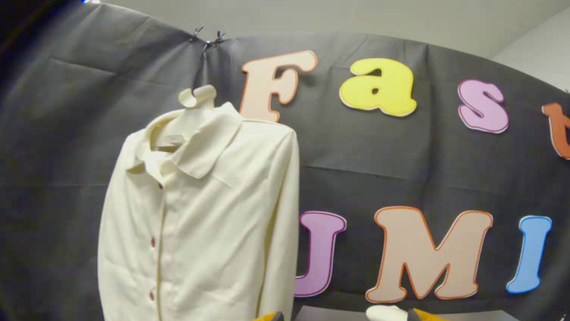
Looking at this photo, what's the depth of the cream shirt @ 197,232 (cm)? No need to be exact.
=> 32 cm.
Please report the distance between the lens and point 315,244. [cm] No need to be exact.
=> 61 cm.
Checking: how far is point 191,208 from the cream shirt @ 197,232 (cm)? No need to be exact.
=> 4 cm.
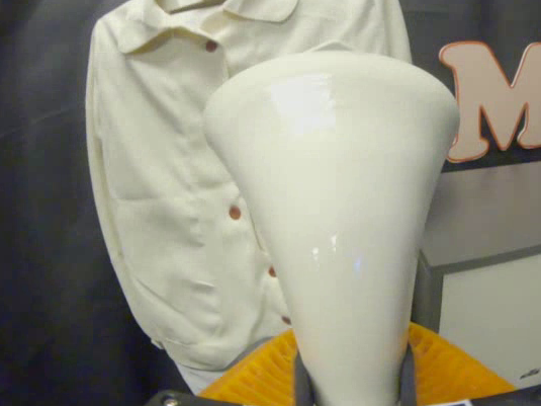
Looking at this photo, what's the depth of the shirt @ 161,184 (cm)? No need to be exact.
=> 38 cm.
Please report the distance between the lens and the garment steamer @ 336,215. [cm] No need to be exact.
=> 10 cm.
Checking: how far is the garment steamer @ 336,215 from the shirt @ 161,184 (cm)? No need to be exact.
=> 32 cm.
